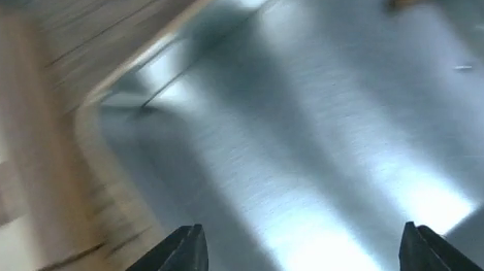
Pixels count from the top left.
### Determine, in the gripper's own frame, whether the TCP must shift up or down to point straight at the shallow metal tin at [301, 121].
down

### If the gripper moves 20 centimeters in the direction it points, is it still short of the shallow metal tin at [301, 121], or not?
no

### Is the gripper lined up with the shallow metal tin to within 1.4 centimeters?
no

